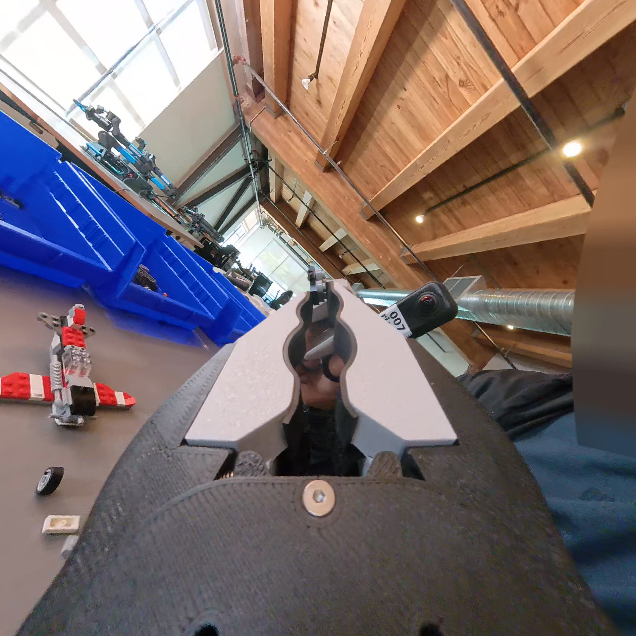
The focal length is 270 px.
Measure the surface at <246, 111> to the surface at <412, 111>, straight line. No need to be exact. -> Approximately 3.1 m
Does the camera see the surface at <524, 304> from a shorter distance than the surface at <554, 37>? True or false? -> False
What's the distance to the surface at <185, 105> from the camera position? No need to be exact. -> Approximately 3.8 m
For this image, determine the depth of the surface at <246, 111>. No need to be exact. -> Approximately 4.6 m
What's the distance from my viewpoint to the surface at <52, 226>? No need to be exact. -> Approximately 0.4 m
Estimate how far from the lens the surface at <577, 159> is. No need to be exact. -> Approximately 2.2 m
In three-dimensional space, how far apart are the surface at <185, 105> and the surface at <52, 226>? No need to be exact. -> Approximately 4.7 m
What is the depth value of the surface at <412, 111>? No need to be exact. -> Approximately 3.0 m
